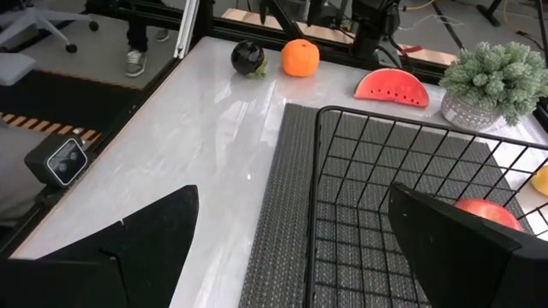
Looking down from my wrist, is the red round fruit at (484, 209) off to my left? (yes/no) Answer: no
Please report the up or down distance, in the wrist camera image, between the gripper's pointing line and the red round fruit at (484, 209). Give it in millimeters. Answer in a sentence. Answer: Measured in the wrist cam image, the red round fruit at (484, 209)'s vertical distance from the end effector's aim line is 106 millimeters down.
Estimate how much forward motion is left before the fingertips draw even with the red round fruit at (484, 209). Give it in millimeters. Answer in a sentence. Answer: Measured along the approach axis, the fingertips are short of the red round fruit at (484, 209) by 159 millimeters.
